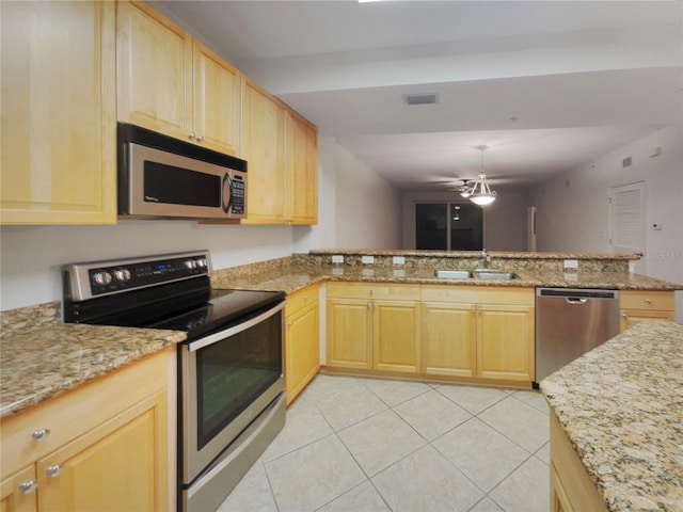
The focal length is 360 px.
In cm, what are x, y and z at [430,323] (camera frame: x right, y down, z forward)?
(72, 55, 292)

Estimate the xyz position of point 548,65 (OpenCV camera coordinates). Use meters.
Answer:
(1.27, -1.17, 2.22)

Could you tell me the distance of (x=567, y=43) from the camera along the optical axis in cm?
220

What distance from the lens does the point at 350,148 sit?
5.10m

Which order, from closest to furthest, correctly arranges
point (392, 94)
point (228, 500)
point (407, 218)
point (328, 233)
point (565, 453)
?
point (565, 453) < point (228, 500) < point (392, 94) < point (328, 233) < point (407, 218)

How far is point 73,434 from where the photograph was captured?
1.00 metres

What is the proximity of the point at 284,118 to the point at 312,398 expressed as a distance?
214 cm

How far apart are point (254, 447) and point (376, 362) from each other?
1.36m

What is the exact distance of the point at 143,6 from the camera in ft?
4.99

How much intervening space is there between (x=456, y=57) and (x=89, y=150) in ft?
6.97

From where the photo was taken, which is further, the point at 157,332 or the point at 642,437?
the point at 157,332

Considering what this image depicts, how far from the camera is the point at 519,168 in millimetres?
6523

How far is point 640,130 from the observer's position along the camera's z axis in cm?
408

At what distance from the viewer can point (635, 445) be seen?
27.1 inches

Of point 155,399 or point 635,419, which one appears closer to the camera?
point 635,419

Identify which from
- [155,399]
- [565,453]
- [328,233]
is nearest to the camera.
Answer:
[565,453]

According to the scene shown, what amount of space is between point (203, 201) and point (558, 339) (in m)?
2.68

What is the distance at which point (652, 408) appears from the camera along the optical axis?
2.69 ft

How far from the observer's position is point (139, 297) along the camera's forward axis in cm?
175

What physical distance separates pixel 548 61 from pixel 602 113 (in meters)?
1.07

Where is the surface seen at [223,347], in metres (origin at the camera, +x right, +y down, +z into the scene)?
(-0.53, 0.41, 1.63)

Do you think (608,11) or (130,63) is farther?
(608,11)

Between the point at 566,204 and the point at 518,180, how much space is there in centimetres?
143
